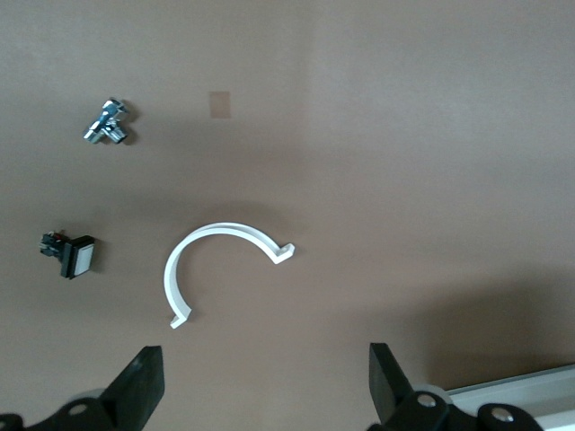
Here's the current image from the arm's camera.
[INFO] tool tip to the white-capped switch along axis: 261 millimetres
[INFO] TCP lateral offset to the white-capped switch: left by 260 millimetres
